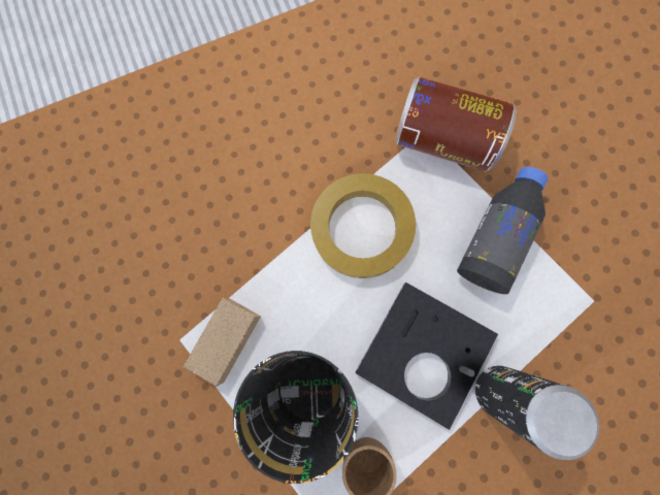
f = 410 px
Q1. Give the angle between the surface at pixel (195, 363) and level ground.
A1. Approx. 0 deg

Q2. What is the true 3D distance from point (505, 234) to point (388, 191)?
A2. Approx. 12.9cm

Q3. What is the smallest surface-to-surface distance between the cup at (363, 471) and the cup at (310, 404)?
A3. Approx. 2.4cm

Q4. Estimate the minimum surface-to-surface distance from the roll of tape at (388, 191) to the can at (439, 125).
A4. Approx. 4.0cm

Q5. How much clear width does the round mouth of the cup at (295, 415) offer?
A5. Approx. 9.4cm

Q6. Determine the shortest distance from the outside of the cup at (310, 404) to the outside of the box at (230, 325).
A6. Approx. 4.8cm

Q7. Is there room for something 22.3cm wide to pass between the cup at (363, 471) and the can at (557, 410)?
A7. No

